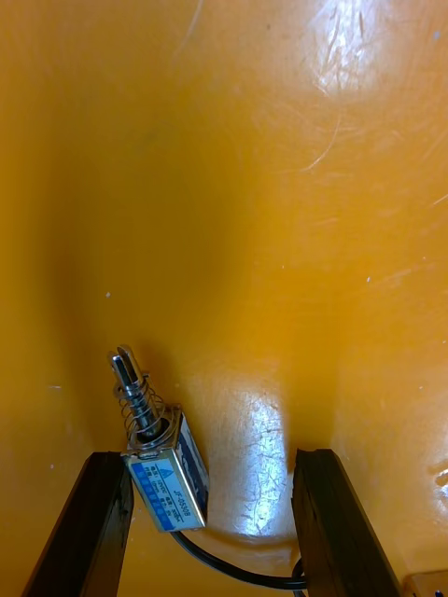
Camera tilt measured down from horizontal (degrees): 65
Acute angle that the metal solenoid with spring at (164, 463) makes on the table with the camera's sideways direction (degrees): 68
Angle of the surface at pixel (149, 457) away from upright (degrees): 74
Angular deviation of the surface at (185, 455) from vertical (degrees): 1
